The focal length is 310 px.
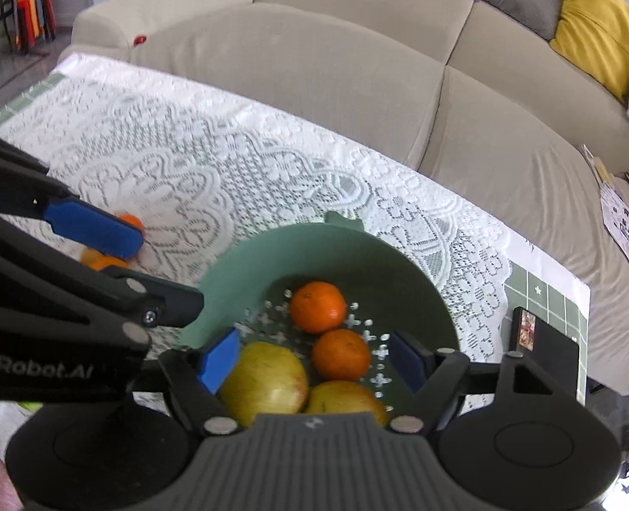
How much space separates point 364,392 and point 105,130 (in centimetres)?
47.6

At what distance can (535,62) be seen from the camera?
70.9 cm

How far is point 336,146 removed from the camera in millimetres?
432

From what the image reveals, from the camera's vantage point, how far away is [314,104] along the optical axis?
0.494 meters

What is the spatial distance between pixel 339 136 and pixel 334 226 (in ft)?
0.842

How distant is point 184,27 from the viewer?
61.7 cm

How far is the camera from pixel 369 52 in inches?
26.35

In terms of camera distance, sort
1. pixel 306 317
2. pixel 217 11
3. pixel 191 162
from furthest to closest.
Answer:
pixel 217 11 → pixel 191 162 → pixel 306 317

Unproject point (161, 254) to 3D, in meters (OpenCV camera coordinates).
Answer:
(-0.153, -0.001, 0.291)

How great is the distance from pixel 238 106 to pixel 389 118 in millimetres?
268

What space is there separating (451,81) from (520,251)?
54.6cm

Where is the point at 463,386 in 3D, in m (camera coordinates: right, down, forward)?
(0.043, 0.037, 0.078)

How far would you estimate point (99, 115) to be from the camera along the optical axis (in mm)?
384

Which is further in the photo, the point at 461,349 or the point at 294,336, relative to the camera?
the point at 461,349

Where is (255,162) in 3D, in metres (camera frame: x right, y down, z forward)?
(-0.074, -0.117, 0.384)

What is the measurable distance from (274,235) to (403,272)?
106 millimetres

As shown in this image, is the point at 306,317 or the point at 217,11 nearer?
the point at 306,317

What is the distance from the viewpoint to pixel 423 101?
60.2 centimetres

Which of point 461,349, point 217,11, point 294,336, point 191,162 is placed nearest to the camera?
point 294,336

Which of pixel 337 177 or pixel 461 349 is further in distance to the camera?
pixel 337 177

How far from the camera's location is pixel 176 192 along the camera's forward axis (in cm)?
33.5

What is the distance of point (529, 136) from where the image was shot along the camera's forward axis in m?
0.625

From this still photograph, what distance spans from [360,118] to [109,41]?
2.290ft
